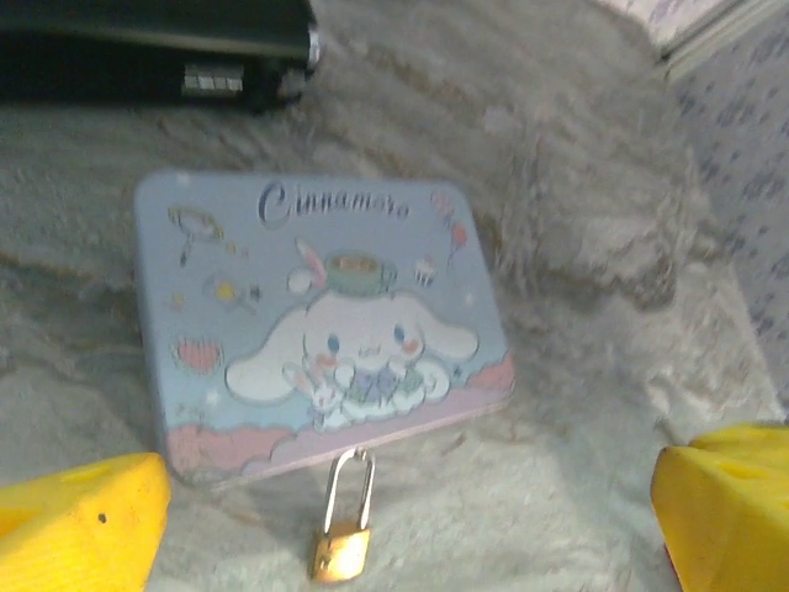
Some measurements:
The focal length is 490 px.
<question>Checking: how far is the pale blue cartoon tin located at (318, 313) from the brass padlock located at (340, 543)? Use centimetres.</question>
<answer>about 12.0cm</answer>
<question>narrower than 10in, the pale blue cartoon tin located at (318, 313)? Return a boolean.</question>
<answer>true</answer>
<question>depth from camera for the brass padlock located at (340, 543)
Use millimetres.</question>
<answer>about 244mm</answer>
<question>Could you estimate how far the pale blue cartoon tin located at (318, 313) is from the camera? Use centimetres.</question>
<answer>about 21.7cm</answer>
